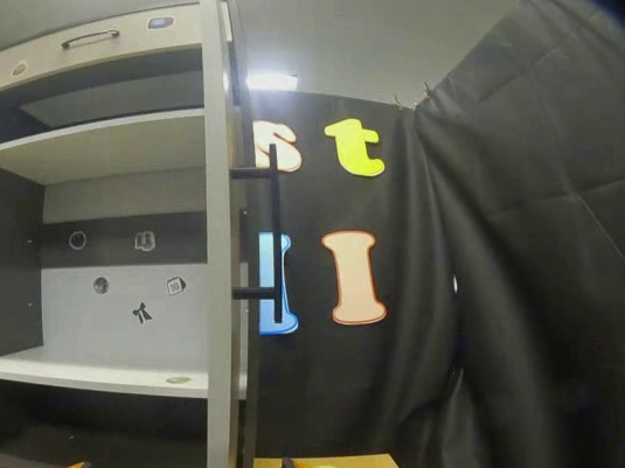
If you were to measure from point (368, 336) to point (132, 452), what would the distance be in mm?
746

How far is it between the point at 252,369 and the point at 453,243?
0.91m

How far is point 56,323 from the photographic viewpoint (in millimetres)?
692

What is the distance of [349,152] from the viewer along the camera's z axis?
1.28m

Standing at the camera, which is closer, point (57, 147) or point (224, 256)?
point (224, 256)

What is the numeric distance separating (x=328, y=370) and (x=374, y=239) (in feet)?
1.54

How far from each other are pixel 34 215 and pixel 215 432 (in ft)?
2.66

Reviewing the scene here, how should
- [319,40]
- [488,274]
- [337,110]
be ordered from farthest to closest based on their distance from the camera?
[319,40] > [337,110] > [488,274]

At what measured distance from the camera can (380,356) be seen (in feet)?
3.52

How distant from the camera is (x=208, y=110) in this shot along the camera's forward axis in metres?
0.26

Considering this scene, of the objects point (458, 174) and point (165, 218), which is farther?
point (458, 174)

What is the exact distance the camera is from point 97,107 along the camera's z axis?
0.71 meters

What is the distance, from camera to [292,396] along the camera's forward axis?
3.222 feet

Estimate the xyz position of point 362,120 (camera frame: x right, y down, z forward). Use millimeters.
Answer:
(213, -481, 1357)

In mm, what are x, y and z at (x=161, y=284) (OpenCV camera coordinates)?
(-329, 121, 765)

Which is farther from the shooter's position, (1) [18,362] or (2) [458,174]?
(2) [458,174]

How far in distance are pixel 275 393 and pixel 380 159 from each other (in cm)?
94.0

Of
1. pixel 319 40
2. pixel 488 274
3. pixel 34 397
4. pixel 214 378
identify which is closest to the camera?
pixel 214 378

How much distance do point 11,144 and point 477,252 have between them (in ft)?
3.93

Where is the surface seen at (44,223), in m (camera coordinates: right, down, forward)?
(-0.629, -0.060, 0.738)

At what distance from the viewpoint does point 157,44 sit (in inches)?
21.64

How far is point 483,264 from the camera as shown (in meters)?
1.04

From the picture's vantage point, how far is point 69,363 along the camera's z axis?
0.57m
